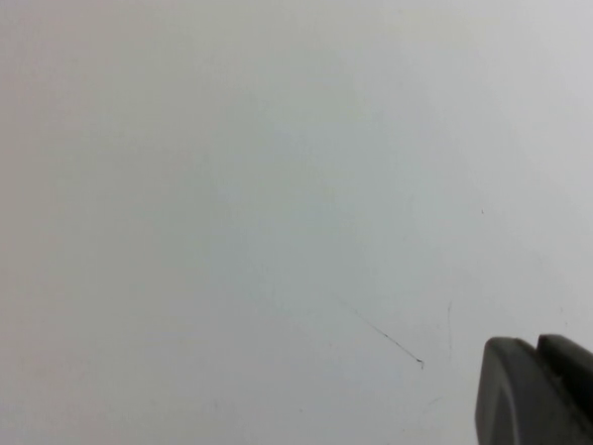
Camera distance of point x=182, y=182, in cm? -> 47.5 centimeters
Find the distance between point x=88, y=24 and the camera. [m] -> 0.426 meters
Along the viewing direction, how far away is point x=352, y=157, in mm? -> 553 millimeters
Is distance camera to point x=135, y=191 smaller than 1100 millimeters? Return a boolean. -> true
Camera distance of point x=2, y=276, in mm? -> 435 millimeters
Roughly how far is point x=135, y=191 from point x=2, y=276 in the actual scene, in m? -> 0.111 meters
